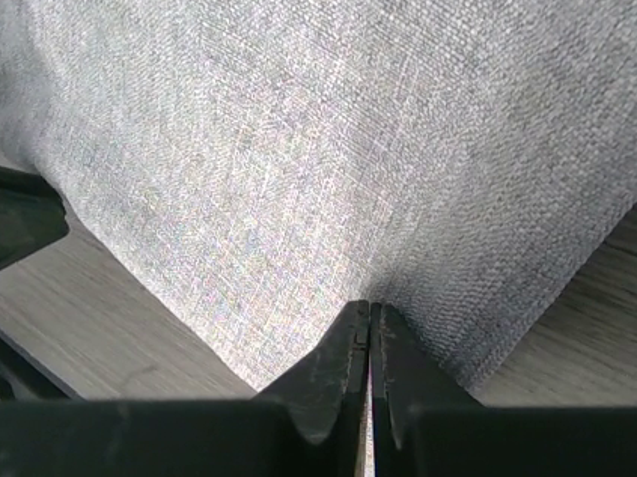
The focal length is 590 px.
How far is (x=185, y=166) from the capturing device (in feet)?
0.57

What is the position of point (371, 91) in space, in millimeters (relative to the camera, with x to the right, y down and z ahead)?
(11, -31, 123)

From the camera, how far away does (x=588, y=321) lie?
4.55 inches

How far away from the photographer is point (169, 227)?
0.19 meters

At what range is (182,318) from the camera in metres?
0.20

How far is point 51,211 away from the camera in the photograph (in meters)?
0.21

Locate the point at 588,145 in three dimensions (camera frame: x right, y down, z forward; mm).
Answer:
(47, -16, 99)

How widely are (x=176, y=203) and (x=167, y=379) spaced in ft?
0.34

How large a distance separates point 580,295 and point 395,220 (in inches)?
1.69

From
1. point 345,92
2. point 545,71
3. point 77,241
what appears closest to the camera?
point 545,71

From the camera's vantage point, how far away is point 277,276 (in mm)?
166

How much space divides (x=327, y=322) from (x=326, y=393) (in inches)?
2.84

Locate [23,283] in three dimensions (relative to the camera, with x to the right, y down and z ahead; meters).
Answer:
(-0.154, 0.024, 0.324)

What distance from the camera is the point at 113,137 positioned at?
192 millimetres

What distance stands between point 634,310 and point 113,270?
20.1 centimetres

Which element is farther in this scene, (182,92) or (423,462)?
(182,92)

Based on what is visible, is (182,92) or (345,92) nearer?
(345,92)

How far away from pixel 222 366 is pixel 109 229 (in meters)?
0.06

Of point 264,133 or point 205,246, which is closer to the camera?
point 264,133

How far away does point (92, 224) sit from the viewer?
0.21m

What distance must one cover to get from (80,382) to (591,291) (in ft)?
0.96

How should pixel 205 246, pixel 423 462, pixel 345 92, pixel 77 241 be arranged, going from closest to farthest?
1. pixel 423 462
2. pixel 345 92
3. pixel 205 246
4. pixel 77 241

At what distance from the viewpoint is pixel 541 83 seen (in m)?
0.10
